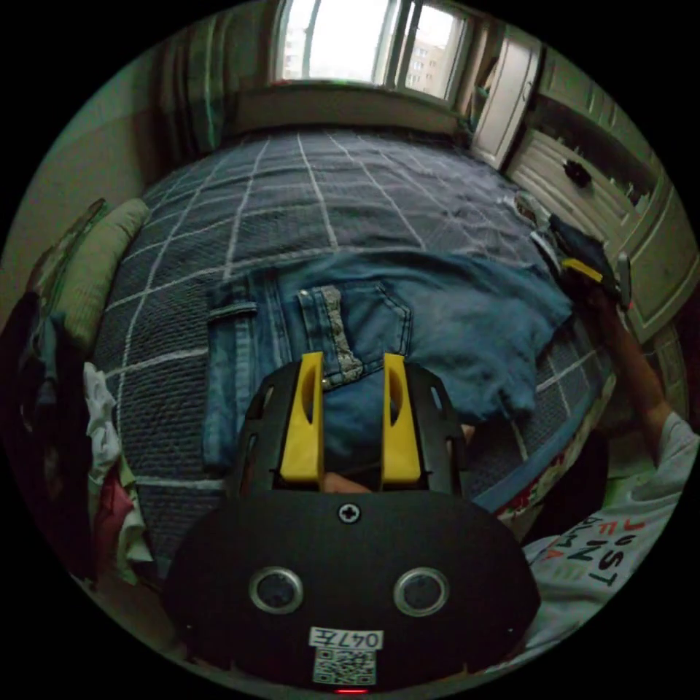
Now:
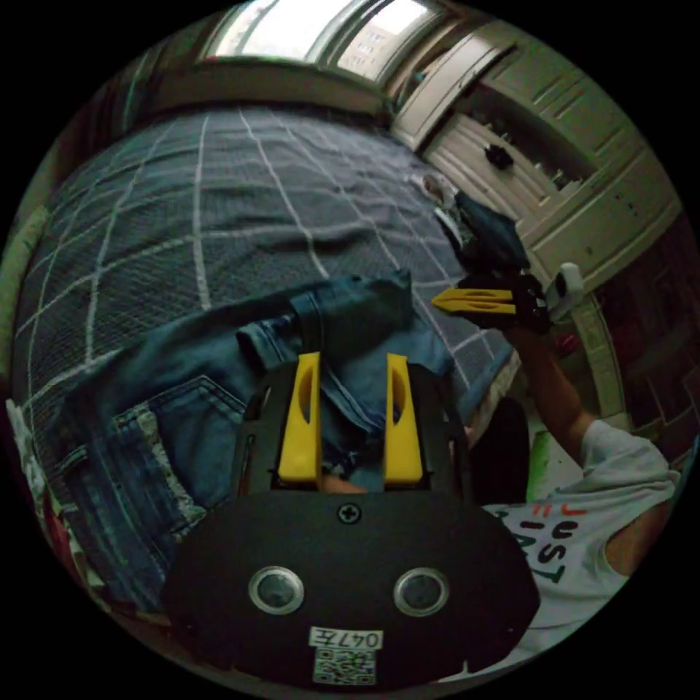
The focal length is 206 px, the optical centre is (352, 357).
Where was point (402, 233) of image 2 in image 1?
[508, 258]
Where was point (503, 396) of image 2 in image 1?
[593, 427]
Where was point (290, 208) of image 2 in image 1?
[412, 230]
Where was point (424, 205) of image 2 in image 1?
[519, 228]
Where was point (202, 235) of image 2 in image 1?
[340, 248]
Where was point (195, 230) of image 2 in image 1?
[332, 241]
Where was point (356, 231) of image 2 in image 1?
[470, 255]
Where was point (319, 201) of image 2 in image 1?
[434, 225]
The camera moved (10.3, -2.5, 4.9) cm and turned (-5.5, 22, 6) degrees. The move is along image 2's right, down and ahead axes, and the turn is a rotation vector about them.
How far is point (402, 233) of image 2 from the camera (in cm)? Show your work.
Same point in image 1: (508, 258)
Lens distortion: too large to triangulate
Depth by eye ≈ 66.8 cm
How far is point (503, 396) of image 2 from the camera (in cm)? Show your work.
Same point in image 1: (593, 427)
Lens distortion: too large to triangulate
Depth by eye ≈ 65.9 cm
